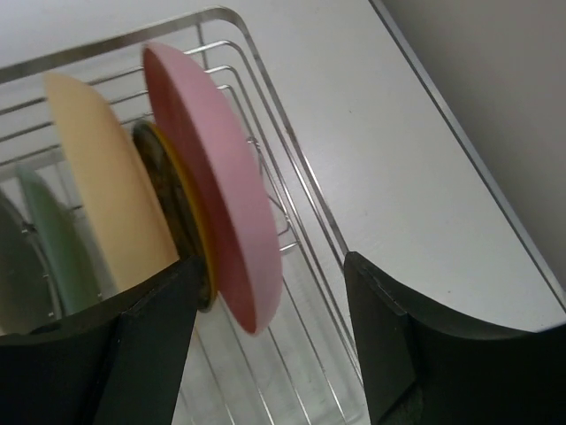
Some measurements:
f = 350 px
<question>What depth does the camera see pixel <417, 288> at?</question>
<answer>361mm</answer>
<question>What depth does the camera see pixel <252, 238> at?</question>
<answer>158mm</answer>
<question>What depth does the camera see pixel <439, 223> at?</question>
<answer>376mm</answer>
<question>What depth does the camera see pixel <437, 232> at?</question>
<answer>374mm</answer>
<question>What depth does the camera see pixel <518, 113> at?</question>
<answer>369mm</answer>
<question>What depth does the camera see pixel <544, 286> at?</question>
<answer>382mm</answer>
